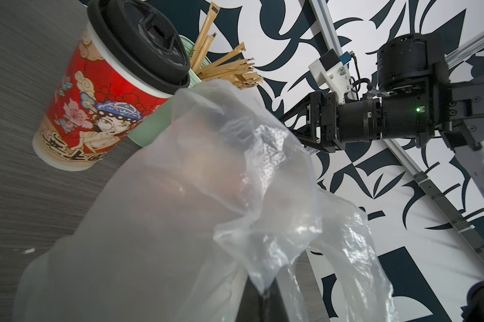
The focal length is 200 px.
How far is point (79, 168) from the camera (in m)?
0.235
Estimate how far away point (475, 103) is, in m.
0.216
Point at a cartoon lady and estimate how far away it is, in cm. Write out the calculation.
Pixel: (117, 116)
Edges: (92, 117), (116, 142)
Apparent span = √((116 - 92)² + (142 - 117)²) = 35 px
True span ≈ 3.4 cm
Depth = focal length · true span / apparent span = 200 · 3.4 / 35 = 19.4 cm
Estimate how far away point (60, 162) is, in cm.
21.7
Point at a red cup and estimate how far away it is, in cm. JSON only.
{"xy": [127, 71], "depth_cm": 15.5}
